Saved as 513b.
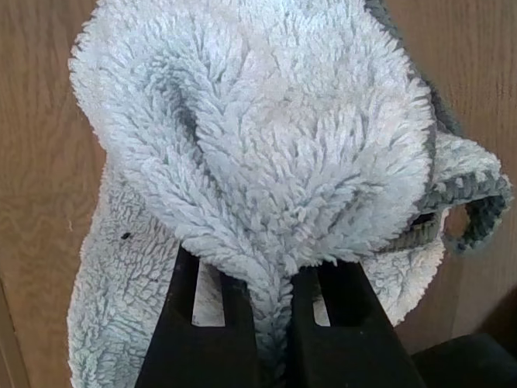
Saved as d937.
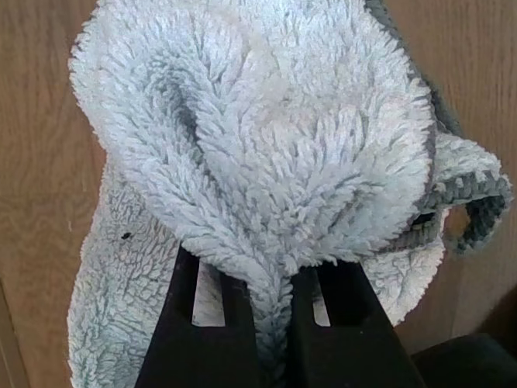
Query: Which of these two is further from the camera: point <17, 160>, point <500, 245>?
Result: point <500, 245>
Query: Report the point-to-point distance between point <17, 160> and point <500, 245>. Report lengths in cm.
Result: 47.9
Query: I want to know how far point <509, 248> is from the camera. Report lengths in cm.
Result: 53.2
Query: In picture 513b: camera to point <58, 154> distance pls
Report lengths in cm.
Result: 45.2
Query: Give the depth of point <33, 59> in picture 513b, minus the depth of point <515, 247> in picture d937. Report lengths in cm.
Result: -11.9
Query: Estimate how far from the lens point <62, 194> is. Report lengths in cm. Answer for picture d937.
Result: 47.2
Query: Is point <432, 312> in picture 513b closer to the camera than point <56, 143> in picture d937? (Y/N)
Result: N
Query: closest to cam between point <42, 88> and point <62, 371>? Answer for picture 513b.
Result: point <42, 88>
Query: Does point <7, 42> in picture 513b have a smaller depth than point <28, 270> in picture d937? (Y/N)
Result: Y
